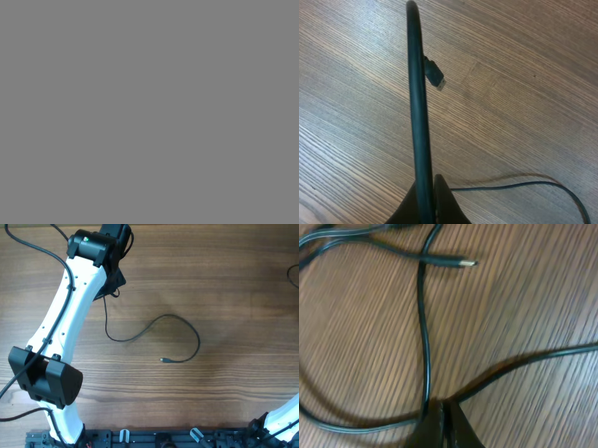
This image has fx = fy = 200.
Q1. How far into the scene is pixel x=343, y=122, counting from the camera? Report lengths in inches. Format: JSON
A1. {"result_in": 11.7}

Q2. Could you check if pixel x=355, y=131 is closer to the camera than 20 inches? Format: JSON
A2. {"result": true}

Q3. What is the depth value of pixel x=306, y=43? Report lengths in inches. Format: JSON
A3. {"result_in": 11.1}

